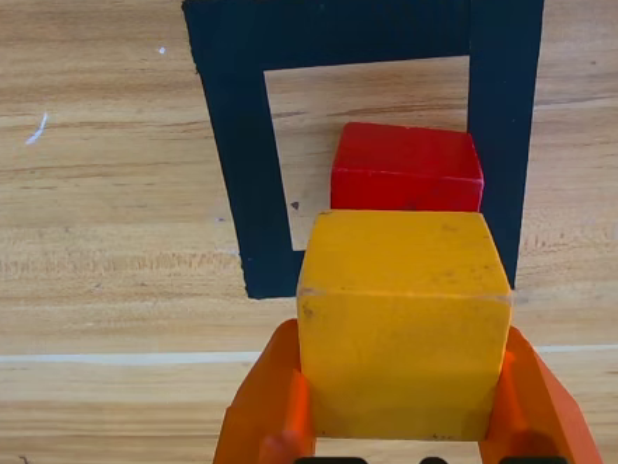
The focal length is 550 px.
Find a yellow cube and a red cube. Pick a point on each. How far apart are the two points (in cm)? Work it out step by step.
Yellow cube: pixel (401, 317), depth ≈ 11.1 cm
Red cube: pixel (408, 168), depth ≈ 14.4 cm
Difference in the image plane ≈ 3.8 cm
Depth difference = 14.4 − 11.1 = 3.3 cm
Distance = √(difference in the image plane² + depth difference²) = √(3.8² + 3.3²) = 5.0 cm
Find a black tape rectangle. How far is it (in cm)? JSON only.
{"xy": [237, 171], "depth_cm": 18.6}
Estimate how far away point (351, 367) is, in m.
0.118
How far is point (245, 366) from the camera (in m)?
0.236
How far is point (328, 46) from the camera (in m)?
0.162
